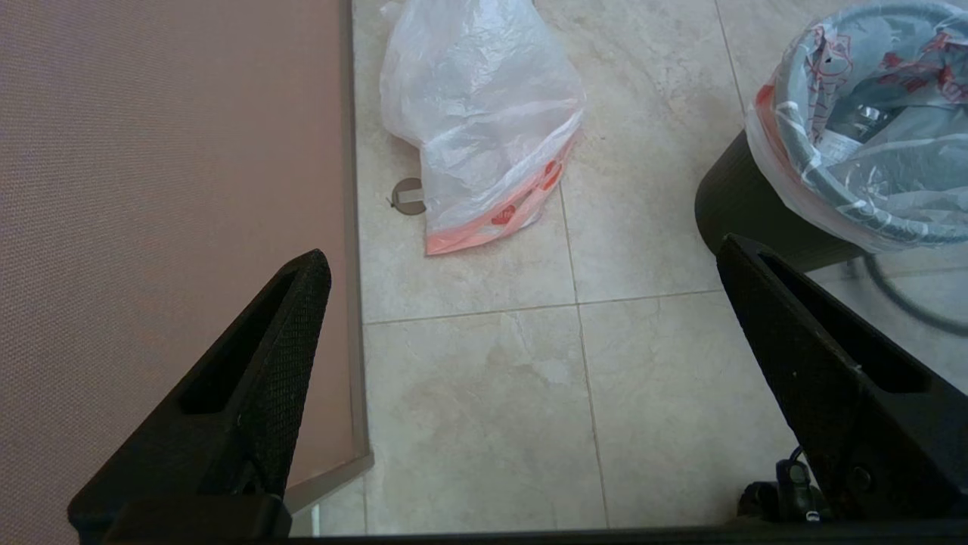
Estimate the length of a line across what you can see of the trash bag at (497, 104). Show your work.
Real span ≈ 26.2 cm
Opposite edges: (400, 137), (578, 78)
Span in pixels = sqrt((578 - 400)^2 + (137 - 78)^2) = 188 px
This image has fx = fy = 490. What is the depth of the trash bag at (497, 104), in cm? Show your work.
Distance = focal length * real span / span in pixels = 490 * 26.2 / 188 = 68.3 cm
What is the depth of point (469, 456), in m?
0.628
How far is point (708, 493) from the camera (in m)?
0.625
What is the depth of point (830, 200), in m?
0.446
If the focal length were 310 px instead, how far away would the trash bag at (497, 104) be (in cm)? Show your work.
Distance = focal length * real span / span in pixels = 310 * 26.2 / 188 = 43.2 cm
